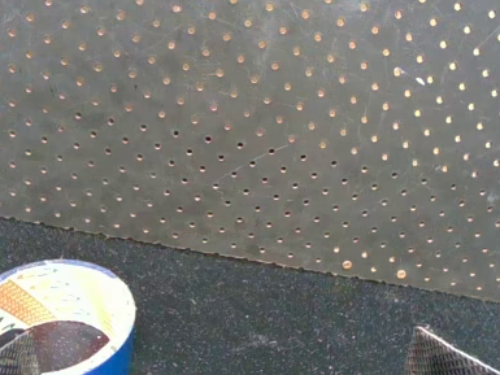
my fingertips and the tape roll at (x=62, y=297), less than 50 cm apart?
Yes.
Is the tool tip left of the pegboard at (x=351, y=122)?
Yes.
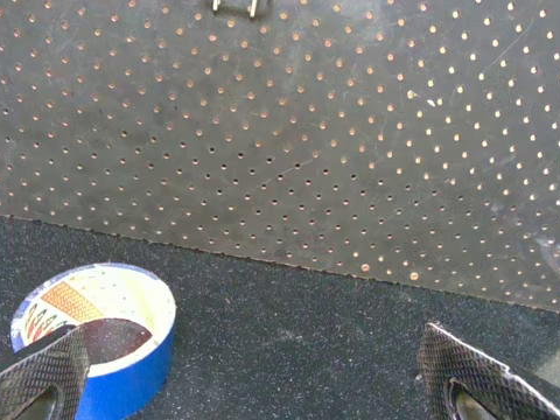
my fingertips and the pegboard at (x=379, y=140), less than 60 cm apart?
Yes.
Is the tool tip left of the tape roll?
No.
